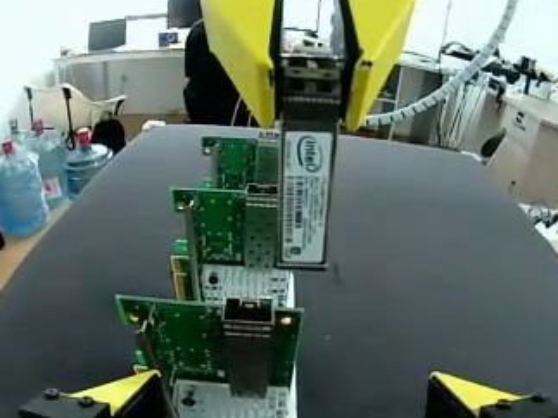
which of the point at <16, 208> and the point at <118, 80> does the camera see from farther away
the point at <118, 80>
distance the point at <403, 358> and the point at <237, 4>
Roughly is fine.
about 28 cm
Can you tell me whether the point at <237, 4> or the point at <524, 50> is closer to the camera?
the point at <237, 4>
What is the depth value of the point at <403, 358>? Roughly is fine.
about 27 cm
